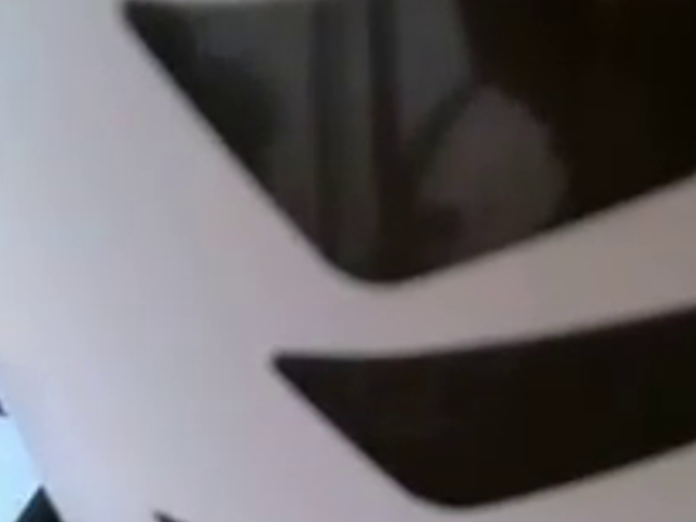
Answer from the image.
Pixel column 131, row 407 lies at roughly 5.6 centimeters from the camera.
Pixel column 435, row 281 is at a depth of 4.7 centimeters.
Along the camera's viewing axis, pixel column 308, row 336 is 5.0 centimeters out.
